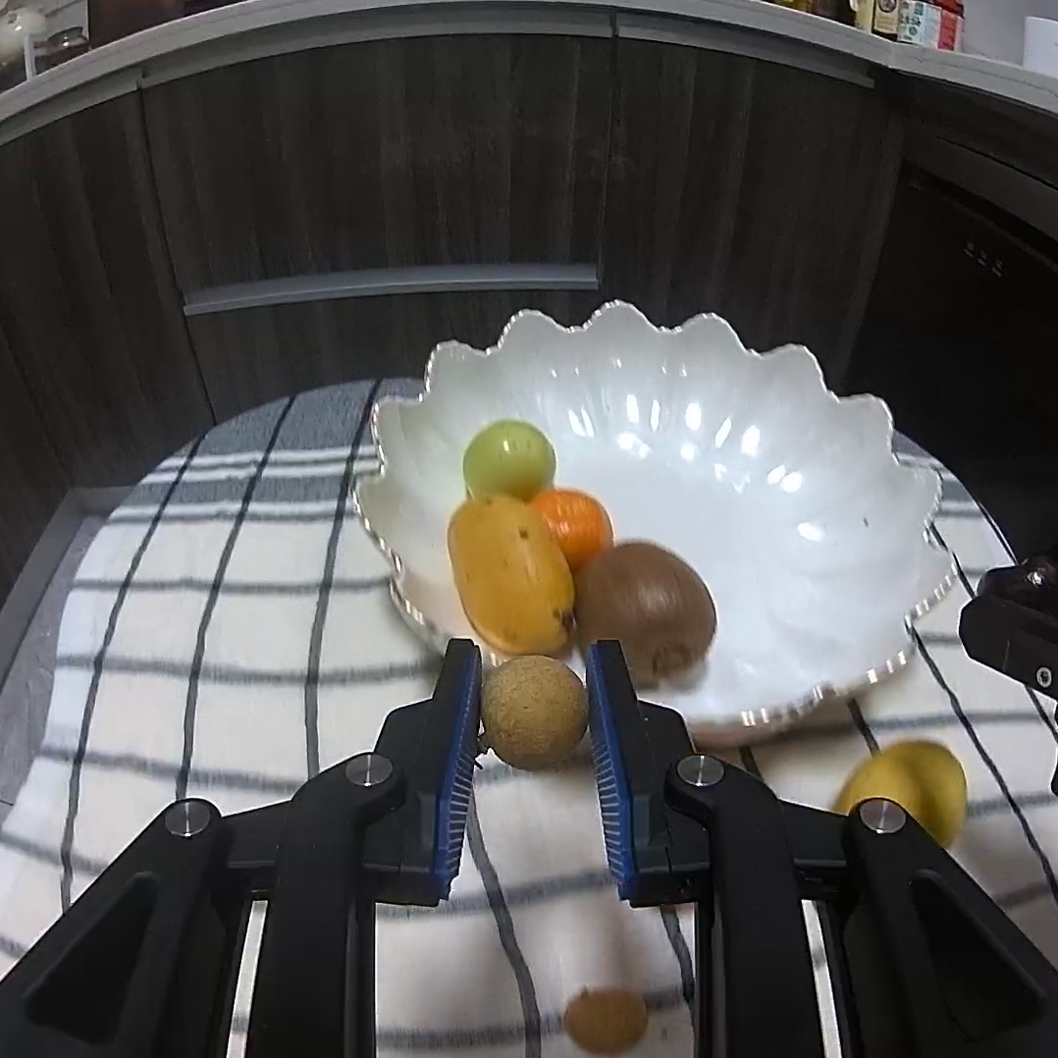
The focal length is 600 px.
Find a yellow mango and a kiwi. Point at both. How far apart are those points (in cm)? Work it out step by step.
Yellow mango: at (509, 565), depth ~ 23.7 cm
Kiwi: at (640, 597), depth ~ 22.7 cm
Gap in the image plane ~ 5.2 cm
Depth gap = 23.7 - 22.7 = 1.0 cm
Straight-line distance = sqrt(gap in the image plane**2 + depth gap**2) = sqrt(5.2**2 + 1.0**2) = 5.3 cm
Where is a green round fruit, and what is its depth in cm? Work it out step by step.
Location: (509, 459)
Edge pixels: (463, 455), (554, 462)
Size in pixels = sqrt((554 - 463)**2 + (462 - 455)**2) = 91 px
Actual size ~ 4.6 cm
Depth = focal length * actual size / size in pixels = 600 * 4.6 / 91 = 30.3 cm
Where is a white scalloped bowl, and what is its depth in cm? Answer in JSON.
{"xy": [716, 450], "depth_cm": 36.1}
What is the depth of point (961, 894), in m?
0.045
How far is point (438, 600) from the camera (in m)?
0.243
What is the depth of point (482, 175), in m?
0.662
